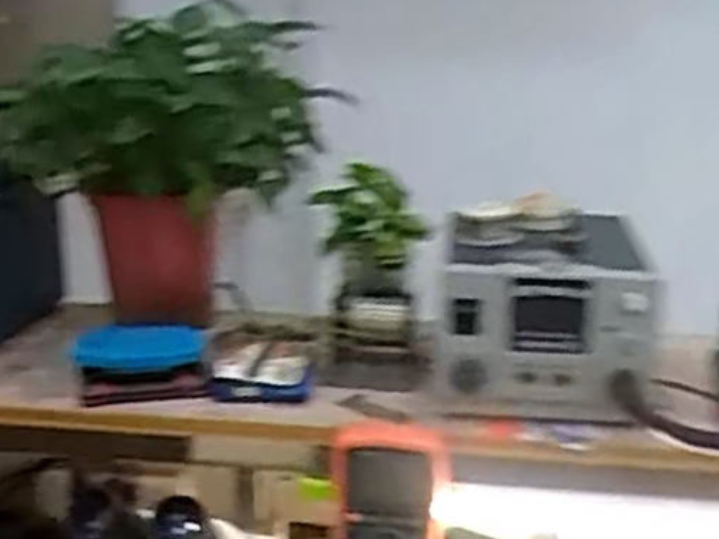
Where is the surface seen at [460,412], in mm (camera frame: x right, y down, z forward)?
(90, 127, 943)

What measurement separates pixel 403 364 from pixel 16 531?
1.865 ft

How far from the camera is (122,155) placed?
1028 mm

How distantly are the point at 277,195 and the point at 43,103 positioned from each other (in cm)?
28.7

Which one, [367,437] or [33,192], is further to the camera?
[33,192]

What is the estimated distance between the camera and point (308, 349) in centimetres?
105.8

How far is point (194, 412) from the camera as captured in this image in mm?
973

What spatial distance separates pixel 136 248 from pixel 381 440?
370 millimetres

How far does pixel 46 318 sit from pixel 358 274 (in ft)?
1.27

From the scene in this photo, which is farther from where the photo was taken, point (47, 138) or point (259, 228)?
point (259, 228)

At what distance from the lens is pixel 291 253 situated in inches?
48.20

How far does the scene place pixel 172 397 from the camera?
3.228 feet

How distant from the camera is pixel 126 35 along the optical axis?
3.548ft

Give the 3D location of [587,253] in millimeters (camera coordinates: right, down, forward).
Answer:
(222, -16, 1030)

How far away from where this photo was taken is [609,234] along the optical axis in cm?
103.8

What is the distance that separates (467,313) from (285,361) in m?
0.20

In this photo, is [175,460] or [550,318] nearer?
[550,318]

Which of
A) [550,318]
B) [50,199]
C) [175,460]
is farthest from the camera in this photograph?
[50,199]

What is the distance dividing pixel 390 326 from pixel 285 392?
0.428 feet

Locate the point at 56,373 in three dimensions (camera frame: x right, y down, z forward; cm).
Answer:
(-29.5, 10.1, 104.3)

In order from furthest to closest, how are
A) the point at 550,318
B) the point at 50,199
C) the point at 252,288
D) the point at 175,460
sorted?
the point at 252,288 → the point at 50,199 → the point at 175,460 → the point at 550,318

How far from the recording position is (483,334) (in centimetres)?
91.7

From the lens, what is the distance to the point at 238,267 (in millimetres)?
1292
